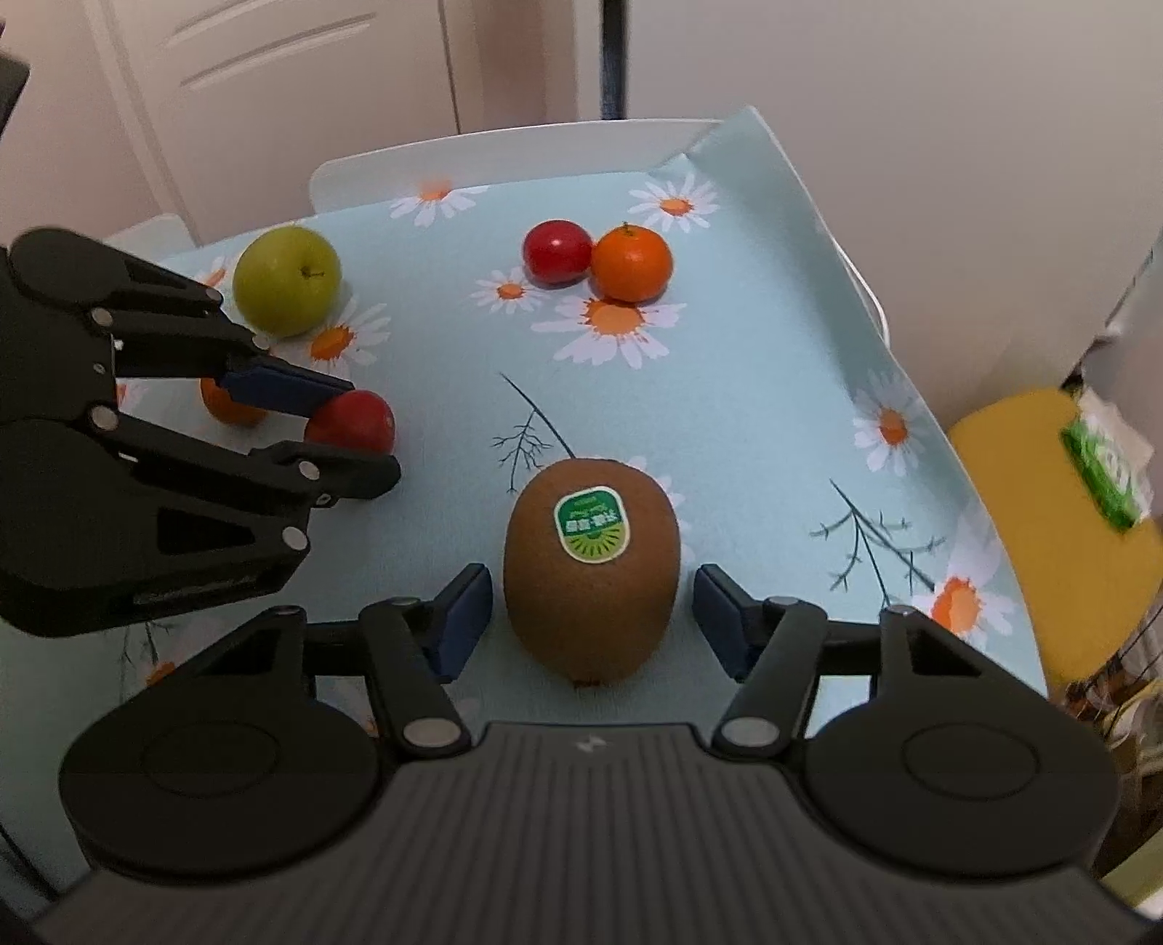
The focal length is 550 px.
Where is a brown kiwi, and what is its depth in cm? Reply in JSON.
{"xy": [593, 563], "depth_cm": 11.8}
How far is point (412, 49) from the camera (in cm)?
85.0
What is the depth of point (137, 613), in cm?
7.9
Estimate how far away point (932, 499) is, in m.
0.17
